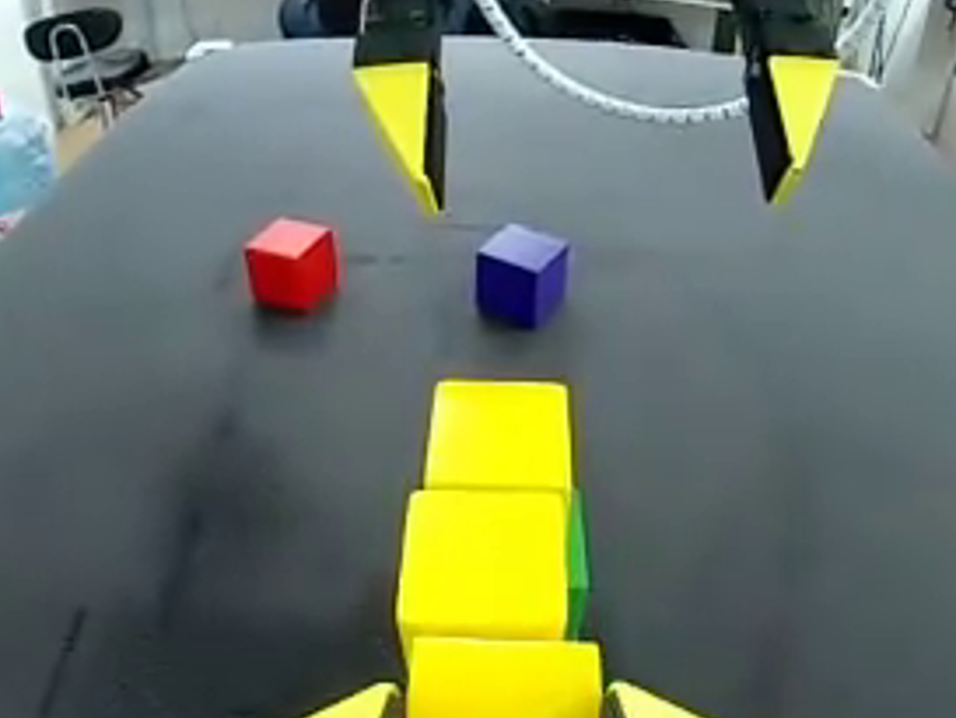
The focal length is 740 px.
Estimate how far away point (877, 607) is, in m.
0.227
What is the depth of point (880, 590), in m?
0.233
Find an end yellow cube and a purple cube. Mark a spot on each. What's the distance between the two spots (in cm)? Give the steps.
End yellow cube: pixel (485, 555), depth ~ 13.5 cm
Purple cube: pixel (523, 260), depth ~ 31.0 cm
Offset in the image plane ~ 9.3 cm
Depth offset = 31.0 - 13.5 = 17.5 cm
Straight-line distance = sqrt(offset in the image plane**2 + depth offset**2) = sqrt(9.3**2 + 17.5**2) = 19.8 cm
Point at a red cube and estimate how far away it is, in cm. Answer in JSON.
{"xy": [292, 257], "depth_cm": 31.1}
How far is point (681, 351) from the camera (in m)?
0.319
